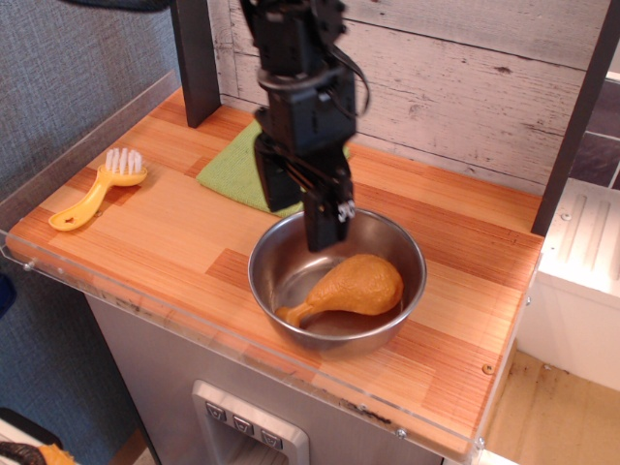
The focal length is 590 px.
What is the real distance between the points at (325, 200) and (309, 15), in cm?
10.1
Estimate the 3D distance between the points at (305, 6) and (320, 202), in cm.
10.7
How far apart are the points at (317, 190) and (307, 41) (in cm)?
8.2
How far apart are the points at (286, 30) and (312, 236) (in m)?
0.12
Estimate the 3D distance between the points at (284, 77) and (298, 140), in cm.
3.9
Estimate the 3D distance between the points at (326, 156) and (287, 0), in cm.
8.7
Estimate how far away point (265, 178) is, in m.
0.40
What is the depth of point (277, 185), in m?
0.41
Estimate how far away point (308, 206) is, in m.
0.35
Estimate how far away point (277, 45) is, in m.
0.31
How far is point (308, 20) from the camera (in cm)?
30.8
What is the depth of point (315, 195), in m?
0.34
